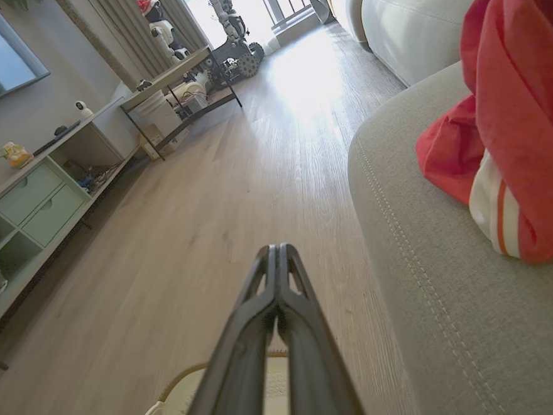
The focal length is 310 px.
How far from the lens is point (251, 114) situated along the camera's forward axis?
2.077 meters

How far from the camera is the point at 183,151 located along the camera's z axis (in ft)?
7.432

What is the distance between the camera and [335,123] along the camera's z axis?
4.317 feet

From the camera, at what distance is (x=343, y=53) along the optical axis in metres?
2.010

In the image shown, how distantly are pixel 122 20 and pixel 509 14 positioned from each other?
4.042m

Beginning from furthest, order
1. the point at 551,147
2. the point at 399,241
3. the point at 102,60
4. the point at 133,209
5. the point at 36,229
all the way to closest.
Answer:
1. the point at 102,60
2. the point at 133,209
3. the point at 36,229
4. the point at 399,241
5. the point at 551,147

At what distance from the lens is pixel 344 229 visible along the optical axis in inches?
32.02

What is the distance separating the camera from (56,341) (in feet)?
3.820

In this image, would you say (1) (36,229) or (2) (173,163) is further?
(2) (173,163)

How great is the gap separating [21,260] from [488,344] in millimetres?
1971

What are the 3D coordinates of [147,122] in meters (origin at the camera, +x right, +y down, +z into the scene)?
(-0.948, -0.621, 2.285)

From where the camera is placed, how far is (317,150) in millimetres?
1211

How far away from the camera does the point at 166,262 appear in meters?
1.169

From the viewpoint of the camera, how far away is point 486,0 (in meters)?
0.177

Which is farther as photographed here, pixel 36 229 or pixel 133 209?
pixel 133 209

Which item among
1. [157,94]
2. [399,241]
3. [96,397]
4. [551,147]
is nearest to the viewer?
[551,147]

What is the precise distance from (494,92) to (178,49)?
11.913ft

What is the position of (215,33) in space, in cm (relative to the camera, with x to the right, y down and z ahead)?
(-68.6, -194.9, 344.8)

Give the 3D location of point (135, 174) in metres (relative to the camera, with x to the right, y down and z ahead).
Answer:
(-1.136, -0.263, 2.501)

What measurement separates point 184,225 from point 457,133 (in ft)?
4.030

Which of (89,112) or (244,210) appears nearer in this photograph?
(244,210)

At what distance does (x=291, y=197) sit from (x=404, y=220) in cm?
77.4

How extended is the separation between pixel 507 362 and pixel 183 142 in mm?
2537
